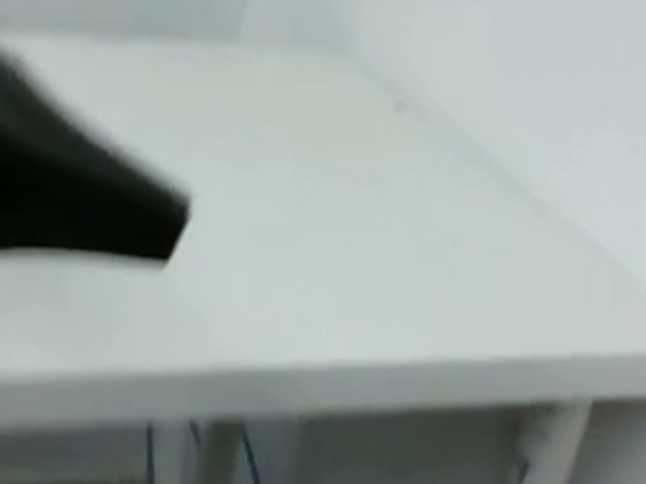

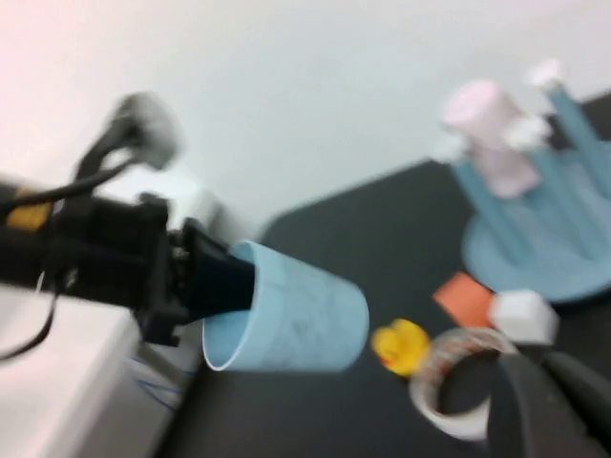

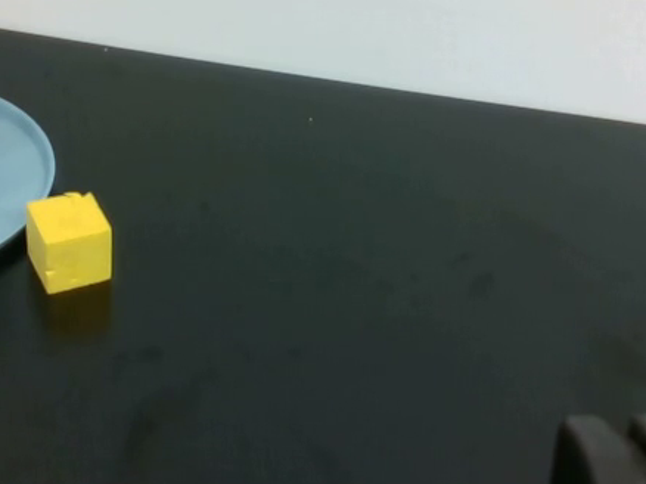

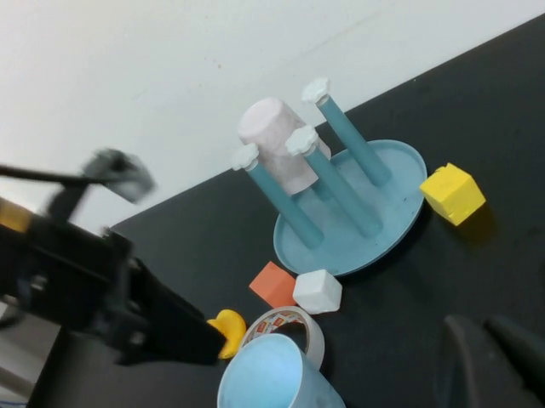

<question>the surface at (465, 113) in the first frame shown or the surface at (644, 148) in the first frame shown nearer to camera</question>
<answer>The surface at (644, 148) in the first frame shown</answer>
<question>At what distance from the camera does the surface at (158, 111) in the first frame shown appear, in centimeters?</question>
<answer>Roughly 110.3 centimetres</answer>
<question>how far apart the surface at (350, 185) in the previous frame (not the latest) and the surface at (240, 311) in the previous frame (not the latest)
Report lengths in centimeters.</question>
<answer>Roughly 11.2 centimetres</answer>
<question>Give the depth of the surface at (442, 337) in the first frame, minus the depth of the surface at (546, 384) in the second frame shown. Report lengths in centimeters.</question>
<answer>77.6 centimetres</answer>
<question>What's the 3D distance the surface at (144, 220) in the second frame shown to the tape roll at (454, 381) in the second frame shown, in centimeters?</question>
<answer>Roughly 24.0 centimetres</answer>
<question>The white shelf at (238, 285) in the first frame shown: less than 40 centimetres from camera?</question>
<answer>No</answer>
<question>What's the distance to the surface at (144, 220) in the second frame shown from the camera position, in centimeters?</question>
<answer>Roughly 32.9 centimetres</answer>
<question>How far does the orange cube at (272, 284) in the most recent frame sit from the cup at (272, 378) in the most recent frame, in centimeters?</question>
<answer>Roughly 10.4 centimetres</answer>
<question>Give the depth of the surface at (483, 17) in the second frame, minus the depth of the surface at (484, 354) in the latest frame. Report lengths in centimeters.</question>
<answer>43.1 centimetres</answer>
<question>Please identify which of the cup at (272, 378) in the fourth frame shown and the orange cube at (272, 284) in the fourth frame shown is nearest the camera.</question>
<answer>The cup</answer>
